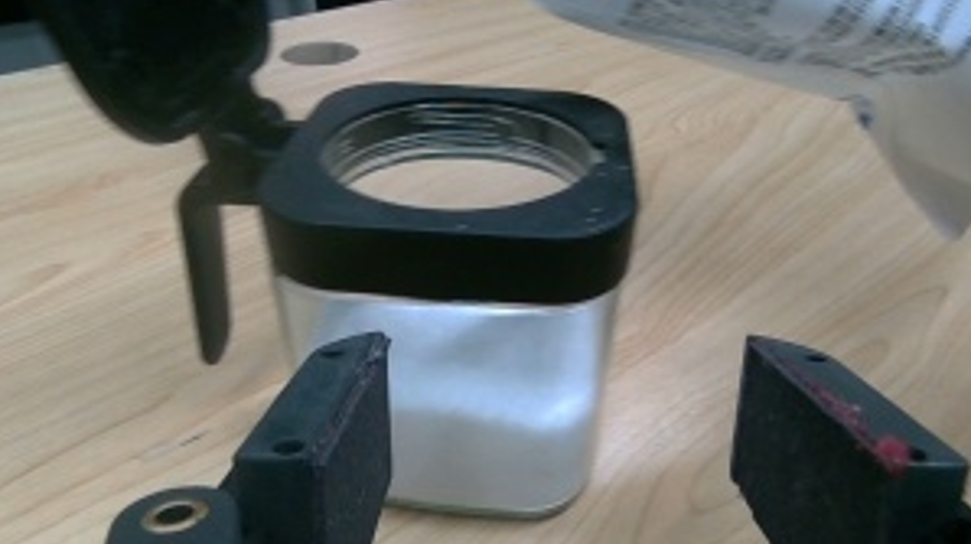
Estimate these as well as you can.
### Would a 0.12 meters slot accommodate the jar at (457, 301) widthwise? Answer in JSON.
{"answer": true}

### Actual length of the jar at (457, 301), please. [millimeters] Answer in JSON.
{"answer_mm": 103}

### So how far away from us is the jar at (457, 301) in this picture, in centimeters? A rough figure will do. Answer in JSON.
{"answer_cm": 13}

